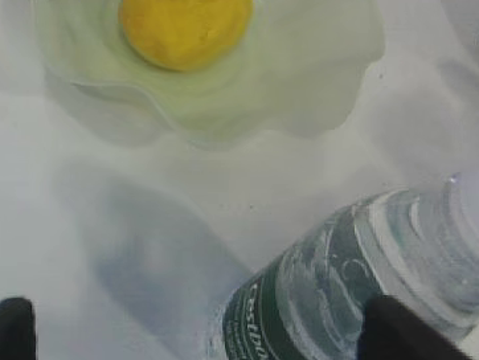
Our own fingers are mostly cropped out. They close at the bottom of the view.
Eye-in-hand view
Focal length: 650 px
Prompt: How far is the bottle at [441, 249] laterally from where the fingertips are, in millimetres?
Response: 69 mm to the right

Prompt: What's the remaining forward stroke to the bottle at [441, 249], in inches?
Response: around 2.5 in

